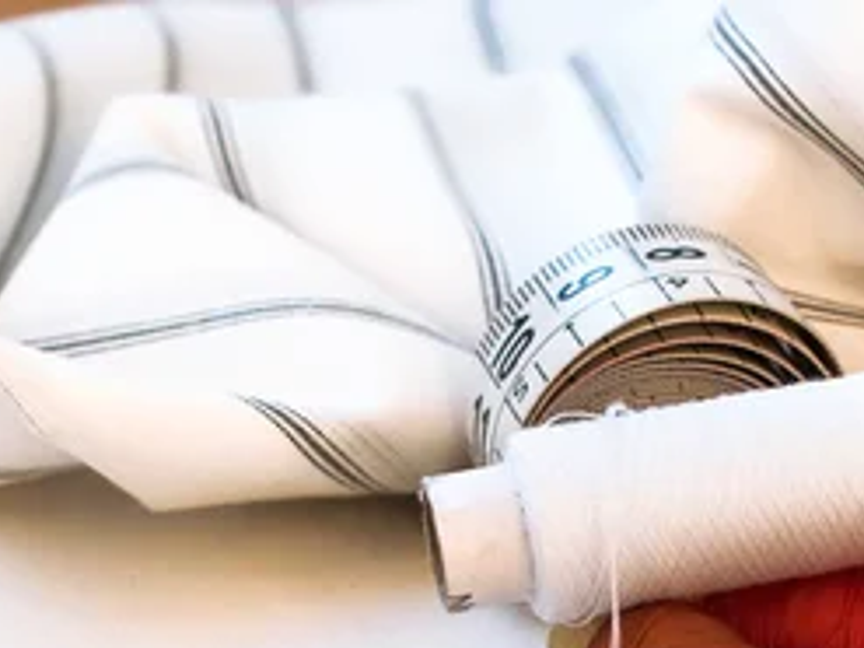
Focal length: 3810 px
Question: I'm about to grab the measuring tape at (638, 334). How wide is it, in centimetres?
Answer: ~2.1 cm

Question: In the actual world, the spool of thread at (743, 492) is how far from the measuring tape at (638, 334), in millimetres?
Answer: ~37 mm

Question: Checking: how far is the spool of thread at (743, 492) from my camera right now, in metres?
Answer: ~0.426 m

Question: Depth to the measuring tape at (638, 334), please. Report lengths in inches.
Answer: ~17.9 in

